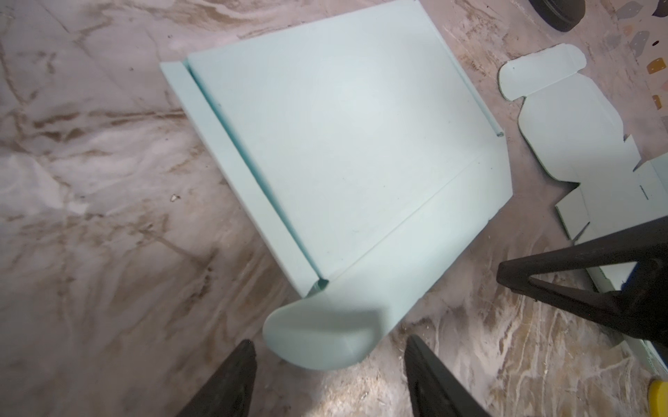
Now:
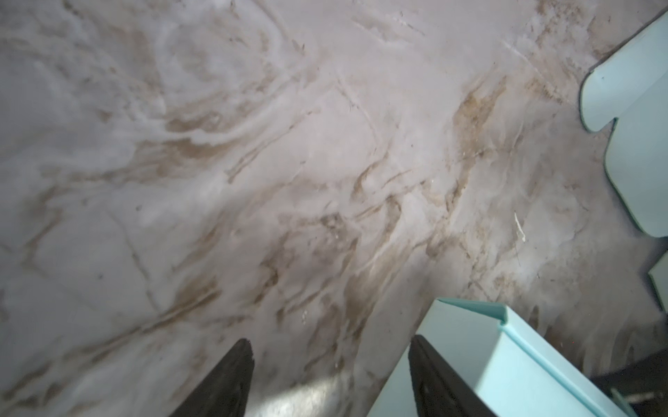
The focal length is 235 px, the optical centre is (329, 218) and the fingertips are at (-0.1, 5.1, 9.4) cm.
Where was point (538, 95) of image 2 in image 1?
[468, 65]
